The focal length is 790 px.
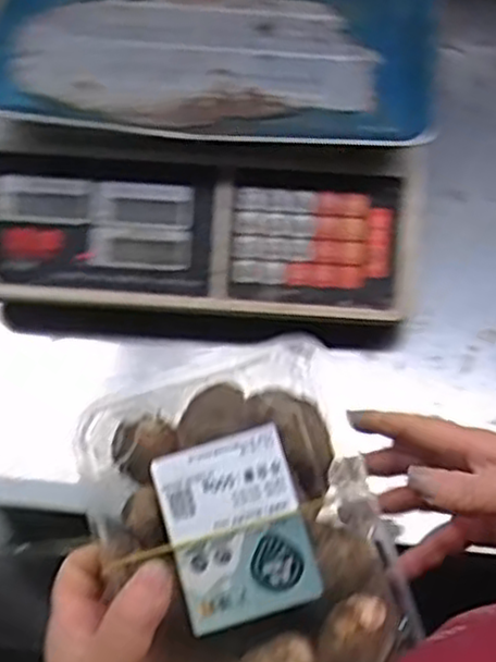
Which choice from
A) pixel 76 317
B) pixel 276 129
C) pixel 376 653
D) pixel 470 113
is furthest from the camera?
pixel 470 113

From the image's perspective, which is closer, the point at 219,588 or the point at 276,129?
the point at 219,588

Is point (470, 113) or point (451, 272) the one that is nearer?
point (451, 272)

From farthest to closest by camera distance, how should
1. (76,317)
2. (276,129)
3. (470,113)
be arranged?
1. (470,113)
2. (76,317)
3. (276,129)

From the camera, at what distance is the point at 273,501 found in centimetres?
36.0

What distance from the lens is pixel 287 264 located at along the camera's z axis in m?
0.553

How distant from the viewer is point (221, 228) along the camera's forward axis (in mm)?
557

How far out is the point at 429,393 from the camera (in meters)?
0.563

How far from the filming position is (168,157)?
0.556 metres

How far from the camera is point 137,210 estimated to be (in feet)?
1.838

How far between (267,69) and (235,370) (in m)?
0.216

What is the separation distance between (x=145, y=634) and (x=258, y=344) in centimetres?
27.0

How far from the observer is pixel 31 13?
584mm

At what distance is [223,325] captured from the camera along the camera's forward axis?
580mm

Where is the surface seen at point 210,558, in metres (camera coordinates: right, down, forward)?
(-0.017, 0.103, 0.358)

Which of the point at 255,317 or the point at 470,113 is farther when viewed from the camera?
the point at 470,113

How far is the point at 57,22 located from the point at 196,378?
0.893 feet

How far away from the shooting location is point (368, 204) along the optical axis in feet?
1.798

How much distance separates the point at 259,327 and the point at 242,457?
223 millimetres

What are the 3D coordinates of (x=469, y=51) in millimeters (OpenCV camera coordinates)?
(195, -244, 688)

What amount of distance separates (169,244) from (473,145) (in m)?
0.270

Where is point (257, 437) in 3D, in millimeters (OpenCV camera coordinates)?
(5, 49, 366)

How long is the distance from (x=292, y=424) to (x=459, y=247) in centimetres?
29.1
